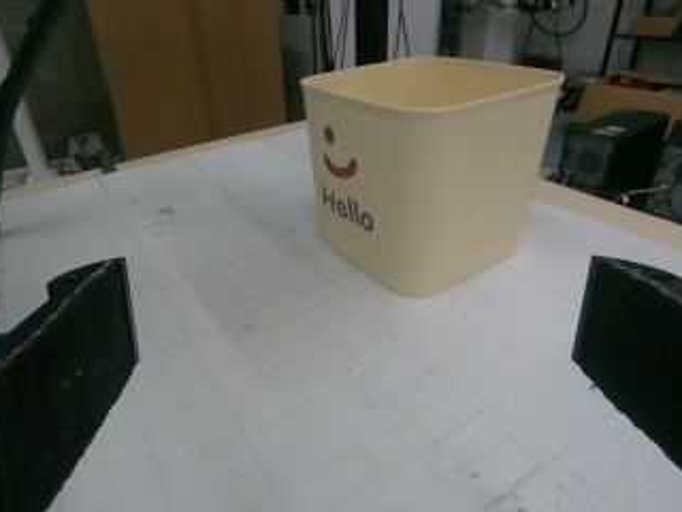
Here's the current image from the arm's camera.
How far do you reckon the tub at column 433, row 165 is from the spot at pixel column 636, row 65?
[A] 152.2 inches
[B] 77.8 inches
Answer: [A]
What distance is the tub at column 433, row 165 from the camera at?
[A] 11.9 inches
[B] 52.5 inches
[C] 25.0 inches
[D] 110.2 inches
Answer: [A]
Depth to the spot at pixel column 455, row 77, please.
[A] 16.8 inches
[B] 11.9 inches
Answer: [A]
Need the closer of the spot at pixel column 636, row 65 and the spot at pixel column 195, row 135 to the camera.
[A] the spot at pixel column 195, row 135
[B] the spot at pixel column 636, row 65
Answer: [A]
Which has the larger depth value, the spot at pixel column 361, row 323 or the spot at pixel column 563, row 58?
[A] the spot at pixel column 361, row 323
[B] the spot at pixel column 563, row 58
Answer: [B]
